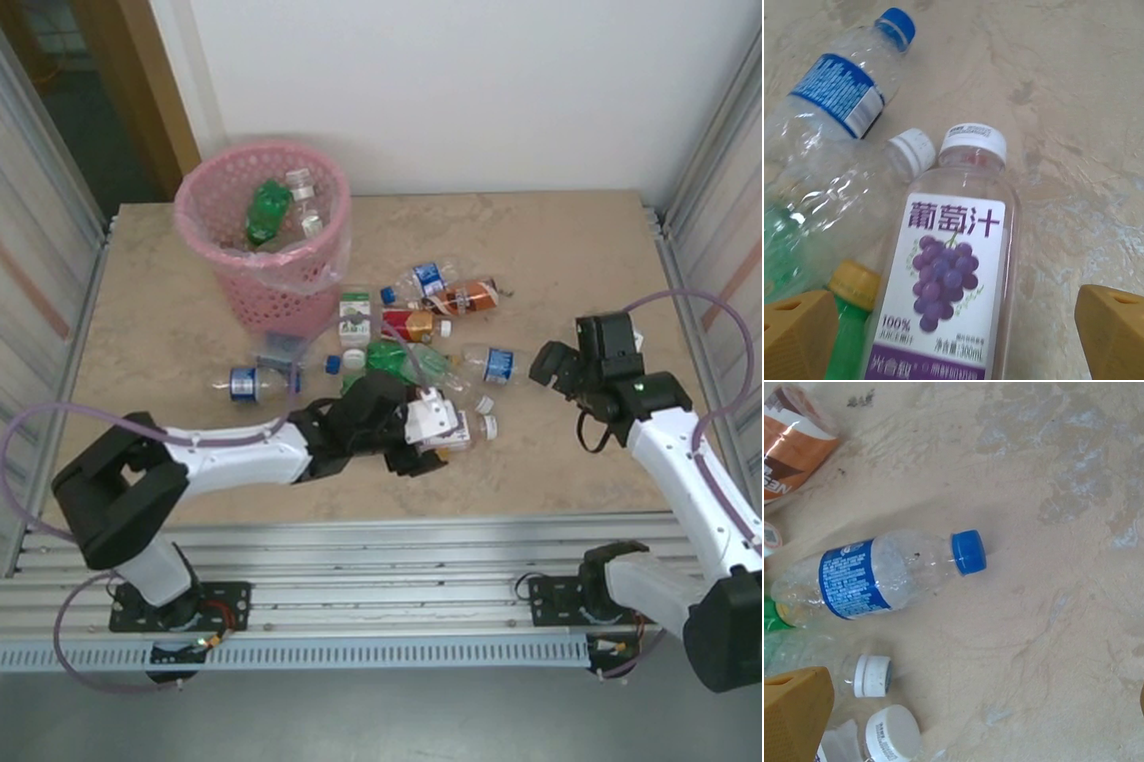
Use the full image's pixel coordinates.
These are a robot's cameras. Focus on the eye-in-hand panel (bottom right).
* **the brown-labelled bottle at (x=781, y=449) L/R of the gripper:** Left.
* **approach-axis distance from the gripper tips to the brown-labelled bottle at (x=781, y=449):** 19.9cm.
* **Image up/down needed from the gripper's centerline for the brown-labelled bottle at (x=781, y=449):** Up.
